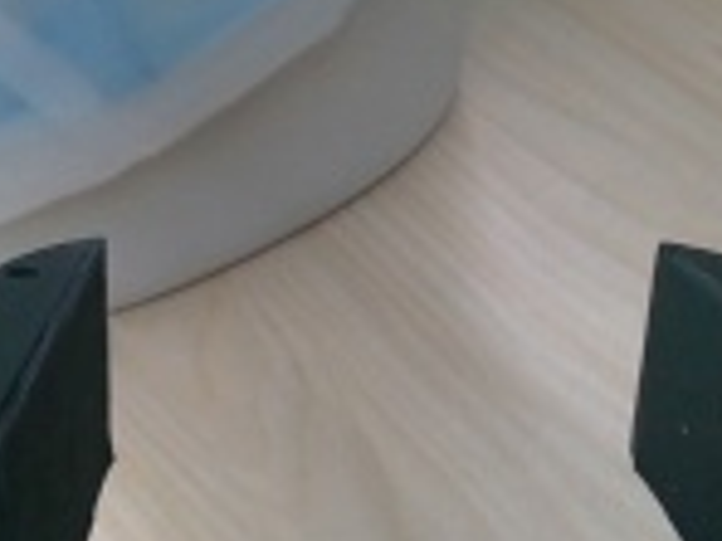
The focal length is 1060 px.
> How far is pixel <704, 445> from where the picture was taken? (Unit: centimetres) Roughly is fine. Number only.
9
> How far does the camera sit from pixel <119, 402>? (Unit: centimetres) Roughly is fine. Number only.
27
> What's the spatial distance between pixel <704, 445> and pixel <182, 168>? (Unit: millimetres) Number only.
174
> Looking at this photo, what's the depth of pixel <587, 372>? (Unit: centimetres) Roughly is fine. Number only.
26
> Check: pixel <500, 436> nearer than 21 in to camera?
Yes
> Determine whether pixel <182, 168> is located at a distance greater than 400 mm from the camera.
No
